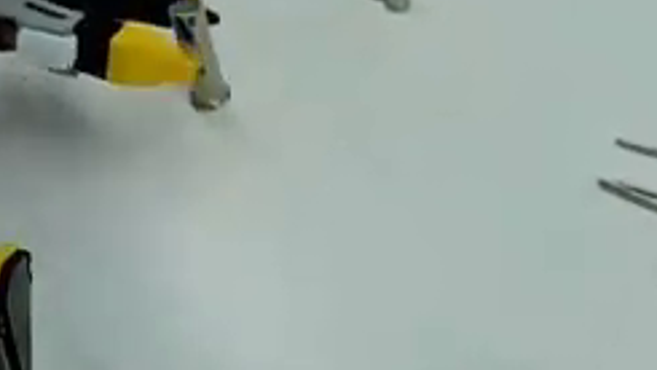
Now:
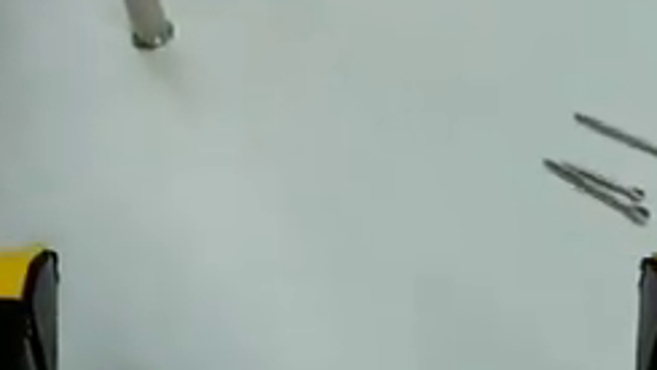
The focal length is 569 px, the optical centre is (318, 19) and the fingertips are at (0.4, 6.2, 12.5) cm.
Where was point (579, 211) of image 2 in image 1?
[630, 221]
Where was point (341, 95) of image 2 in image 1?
[401, 141]
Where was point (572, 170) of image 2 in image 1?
[621, 186]
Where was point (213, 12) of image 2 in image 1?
[263, 73]
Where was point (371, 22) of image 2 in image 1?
[417, 74]
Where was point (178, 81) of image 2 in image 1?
[243, 139]
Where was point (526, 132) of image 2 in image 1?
[565, 161]
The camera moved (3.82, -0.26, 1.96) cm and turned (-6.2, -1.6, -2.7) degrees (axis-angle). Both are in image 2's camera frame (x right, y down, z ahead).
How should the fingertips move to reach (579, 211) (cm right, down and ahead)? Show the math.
Match in image 1: (630, 221)
Lens distortion: too large to triangulate
Estimated depth ~ 19.9 cm
Right of the camera ~ 10.3 cm
Down from the camera ~ 7.6 cm
Offset = (right, down, depth) - fingertips = (10.3, 7.6, 19.9) - (0.4, 6.2, 12.5) = (9.9, 1.4, 7.4) cm
Between the fingers? no
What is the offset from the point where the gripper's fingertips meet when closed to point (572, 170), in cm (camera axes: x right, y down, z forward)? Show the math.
Match in image 1: (621, 186)
Lens distortion: too large to triangulate
Estimated depth ~ 21.6 cm
Right of the camera ~ 10.6 cm
Down from the camera ~ 6.3 cm
Offset = (right, down, depth) - fingertips = (10.6, 6.3, 21.6) - (0.4, 6.2, 12.5) = (10.2, 0.1, 9.1) cm
Between the fingers? no
